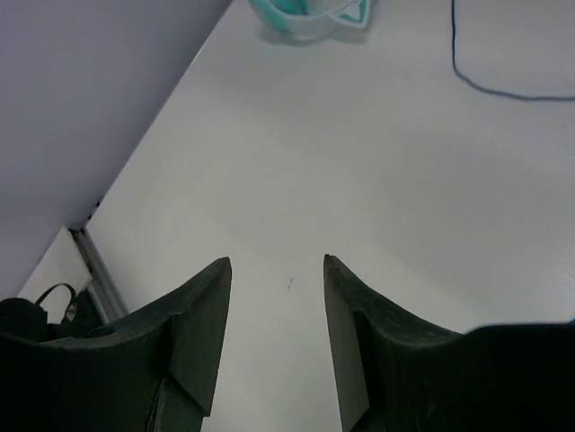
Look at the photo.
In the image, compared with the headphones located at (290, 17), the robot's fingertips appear lower.
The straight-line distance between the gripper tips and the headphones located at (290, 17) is 390 mm.
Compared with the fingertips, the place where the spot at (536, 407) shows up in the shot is lower.
